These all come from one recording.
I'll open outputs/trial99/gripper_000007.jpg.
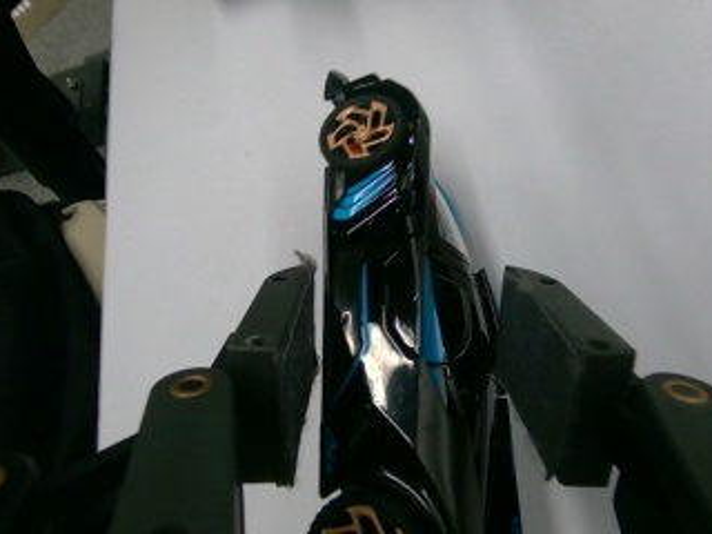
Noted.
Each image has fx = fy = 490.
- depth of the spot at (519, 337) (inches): 3
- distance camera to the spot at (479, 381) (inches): 4
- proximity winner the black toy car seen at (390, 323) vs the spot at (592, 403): spot at (592, 403)
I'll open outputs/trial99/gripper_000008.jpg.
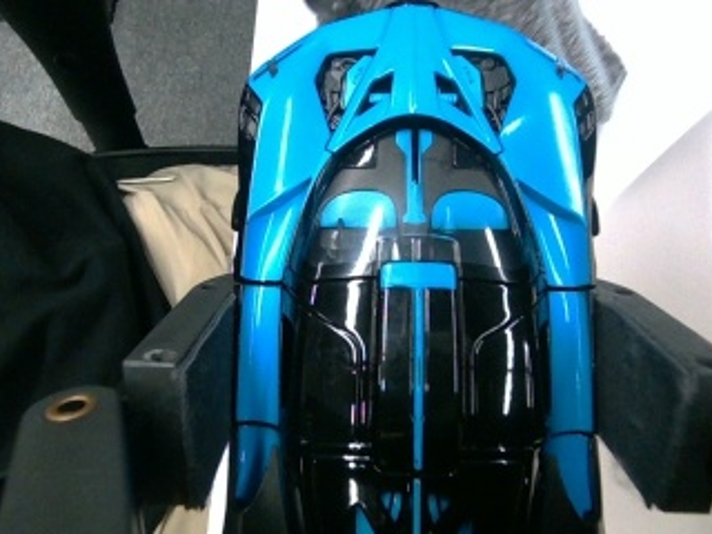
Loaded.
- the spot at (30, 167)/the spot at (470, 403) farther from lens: spot at (30, 167)
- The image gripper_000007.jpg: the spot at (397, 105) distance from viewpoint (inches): 5
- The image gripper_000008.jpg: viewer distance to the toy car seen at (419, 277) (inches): 3
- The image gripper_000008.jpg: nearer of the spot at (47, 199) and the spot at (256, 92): spot at (256, 92)
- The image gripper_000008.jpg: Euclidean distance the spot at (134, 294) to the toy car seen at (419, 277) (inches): 12
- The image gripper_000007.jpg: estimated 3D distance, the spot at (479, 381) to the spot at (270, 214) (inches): 5
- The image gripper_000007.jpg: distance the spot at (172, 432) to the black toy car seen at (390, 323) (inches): 2
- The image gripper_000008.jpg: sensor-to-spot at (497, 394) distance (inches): 3
